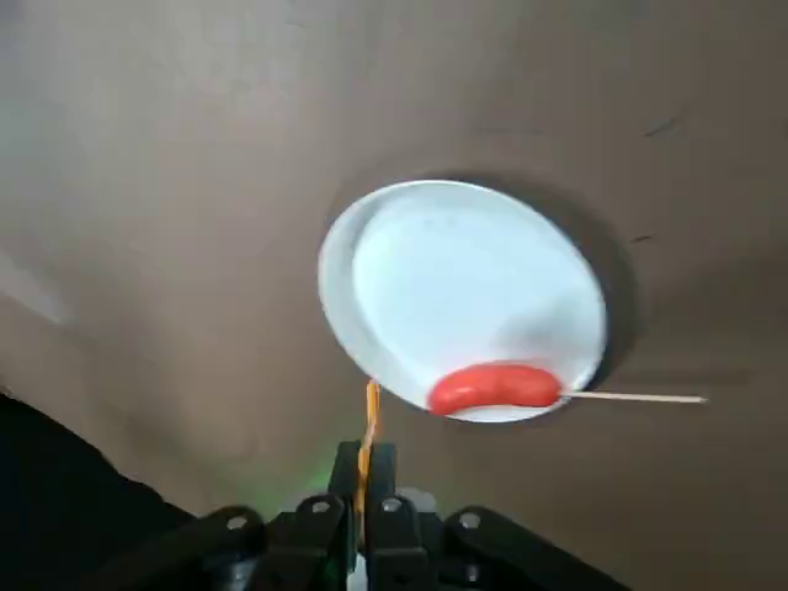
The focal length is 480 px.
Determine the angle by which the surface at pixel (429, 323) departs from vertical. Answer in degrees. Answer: About 88°.
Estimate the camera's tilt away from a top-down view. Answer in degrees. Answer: About 41°.
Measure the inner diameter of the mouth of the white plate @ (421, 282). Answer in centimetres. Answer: About 17.3 cm.
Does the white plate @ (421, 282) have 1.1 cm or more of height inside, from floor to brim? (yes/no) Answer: Yes.
